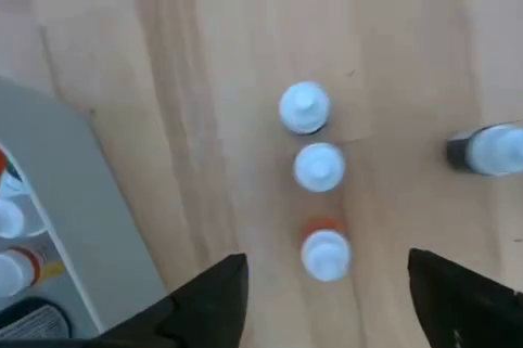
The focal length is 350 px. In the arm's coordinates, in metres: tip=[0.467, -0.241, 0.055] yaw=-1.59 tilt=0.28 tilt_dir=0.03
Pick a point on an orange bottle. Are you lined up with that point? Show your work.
Orange bottle: at (323, 252)
Spot straight below the gripper: (323, 252)
Offset right in the picture ≈ 0.000 m
Offset up in the picture ≈ 0.000 m
Picture right, in the arm's axes = (cos(yaw), sin(yaw)) = (cos(-1.59), sin(-1.59)) = (-0.019, -1.000)
Picture up, in the arm's axes = (-sin(yaw), cos(yaw)) = (1.000, -0.019)
Move = offset right * picture right + offset up * picture up = 0.000 * (-0.019, -1.000) + 0.000 * (1.000, -0.019) = (0.000, 0.000) m
Target = tip + move = (0.467, -0.241) + (0.000, 0.000) = (0.467, -0.241) m
Length of the move = sqrt(0.000^2 + 0.000^2) = 0.000 m
Lined up (within 0.02 m)? 0.000 < 0.02, so yes
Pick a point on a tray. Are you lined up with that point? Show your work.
Tray: at (86, 206)
Spot straight below the gripper: (323, 252)
Offset right in the picture ≈ -0.088 m
Offset up in the picture ≈ 0.016 m
Picture right, in the arm's axes = (cos(yaw), sin(yaw)) = (cos(-1.59), sin(-1.59)) = (-0.019, -1.000)
Picture up, in the arm's axes = (-sin(yaw), cos(yaw)) = (1.000, -0.019)
Move = offset right * picture right + offset up * picture up = -0.088 * (-0.019, -1.000) + 0.016 * (1.000, -0.019) = (0.018, 0.088) m
Target = tip + move = (0.467, -0.241) + (0.018, 0.088) = (0.485, -0.153) m
Length of the move = sqrt(0.018^2 + 0.088^2) = 0.090 m
Lined up (within 0.02 m)? 0.090 >= 0.02, so no
